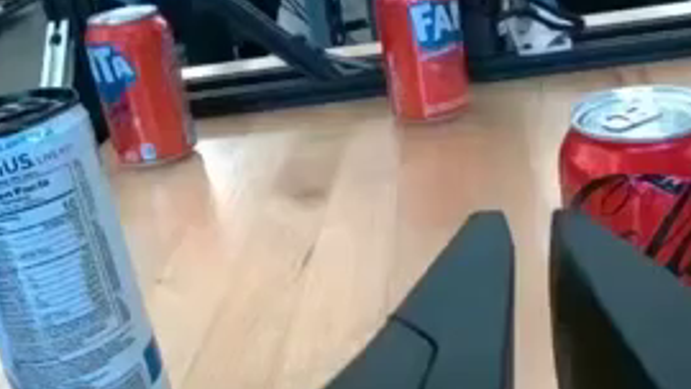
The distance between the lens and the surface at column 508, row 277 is 3.4 in.
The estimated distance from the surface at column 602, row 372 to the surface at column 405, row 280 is 15.0 in.
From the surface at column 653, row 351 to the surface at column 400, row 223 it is 17.8 in.
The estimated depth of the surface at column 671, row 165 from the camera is 9.1 in.
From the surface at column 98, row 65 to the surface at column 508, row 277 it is 23.9 in.
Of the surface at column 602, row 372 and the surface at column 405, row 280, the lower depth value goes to the surface at column 602, row 372.
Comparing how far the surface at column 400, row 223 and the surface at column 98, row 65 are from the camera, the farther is the surface at column 98, row 65.
